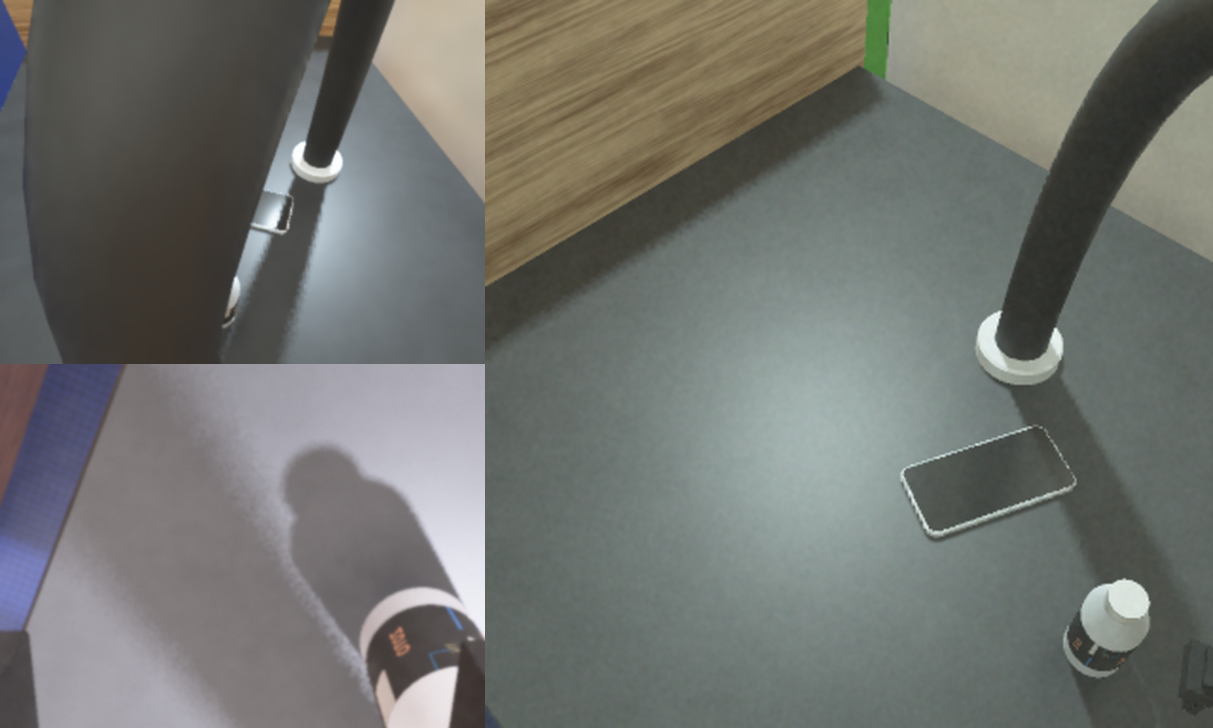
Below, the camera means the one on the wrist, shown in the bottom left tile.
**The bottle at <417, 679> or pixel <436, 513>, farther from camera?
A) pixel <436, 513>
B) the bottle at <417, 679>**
A

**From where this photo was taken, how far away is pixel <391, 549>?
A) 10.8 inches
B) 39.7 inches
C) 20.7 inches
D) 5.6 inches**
A

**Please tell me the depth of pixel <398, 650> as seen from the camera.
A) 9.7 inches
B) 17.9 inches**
A

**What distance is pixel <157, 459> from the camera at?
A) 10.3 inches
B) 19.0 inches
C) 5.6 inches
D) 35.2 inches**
A

